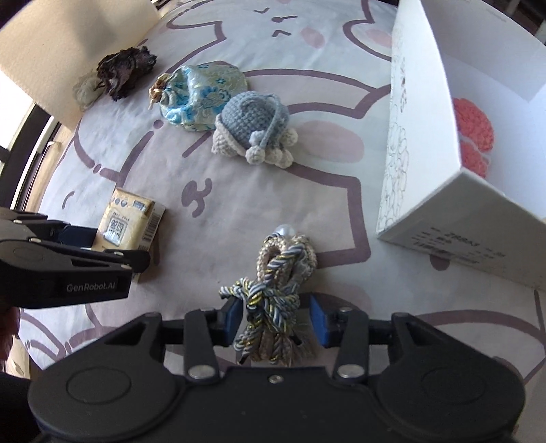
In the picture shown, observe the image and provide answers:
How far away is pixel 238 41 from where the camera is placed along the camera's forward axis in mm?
252

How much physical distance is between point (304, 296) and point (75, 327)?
22.9cm

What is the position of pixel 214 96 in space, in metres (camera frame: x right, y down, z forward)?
(-0.056, -0.123, 0.194)

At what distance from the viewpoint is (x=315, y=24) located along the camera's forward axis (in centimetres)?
25.5

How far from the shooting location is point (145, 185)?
8.32 inches

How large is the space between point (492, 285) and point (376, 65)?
0.25 metres

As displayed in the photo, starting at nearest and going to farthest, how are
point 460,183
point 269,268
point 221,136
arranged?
point 460,183 → point 269,268 → point 221,136

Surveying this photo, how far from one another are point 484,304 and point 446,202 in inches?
4.72

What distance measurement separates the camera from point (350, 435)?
0.04 meters

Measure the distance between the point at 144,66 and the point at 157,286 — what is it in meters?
0.28

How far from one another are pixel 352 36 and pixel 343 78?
10.3 cm

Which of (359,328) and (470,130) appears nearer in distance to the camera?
(359,328)

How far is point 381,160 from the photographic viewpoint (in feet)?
0.64

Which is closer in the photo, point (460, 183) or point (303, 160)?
point (460, 183)

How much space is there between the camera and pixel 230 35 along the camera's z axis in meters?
0.26

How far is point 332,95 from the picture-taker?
0.22m

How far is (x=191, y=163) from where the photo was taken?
210 mm

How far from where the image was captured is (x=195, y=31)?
275 mm

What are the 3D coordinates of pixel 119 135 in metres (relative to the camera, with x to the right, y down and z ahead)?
(-0.186, -0.118, 0.238)

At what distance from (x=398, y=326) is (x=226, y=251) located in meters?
0.14

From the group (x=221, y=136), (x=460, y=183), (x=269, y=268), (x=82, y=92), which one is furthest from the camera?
(x=82, y=92)

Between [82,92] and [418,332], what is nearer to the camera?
[418,332]

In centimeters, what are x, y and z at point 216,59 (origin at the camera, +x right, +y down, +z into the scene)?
(-7.5, -21.4, 24.6)
